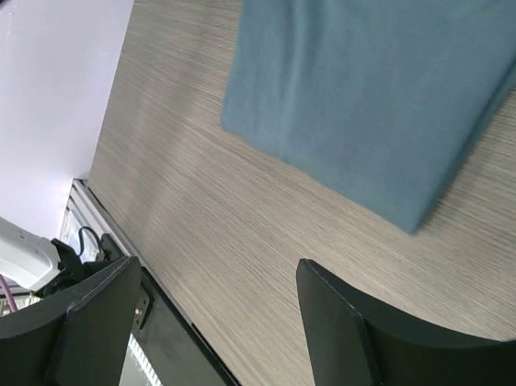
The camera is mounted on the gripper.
distance left right from fingers to the folded shirt located at [370, 91]? (Unit: cm) Format: JSON Use signs: + is right. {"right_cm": 13.0}
If the hand keeps moving straight where it points, how far until the fingertips are level with the folded shirt located at [370, 91]? (Unit: cm) Format: JSON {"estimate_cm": 20.6}
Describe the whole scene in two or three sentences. A piece of blue-grey cloth lies on a light wooden surface with a visible grain. Two black gripper fingers reach in from the bottom of the photo. On the left are a white surface, part of a white device with a black cable, and a dark strip along the edge of the wood.
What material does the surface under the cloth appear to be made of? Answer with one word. Wood
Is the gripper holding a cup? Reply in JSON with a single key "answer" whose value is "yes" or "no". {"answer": "no"}
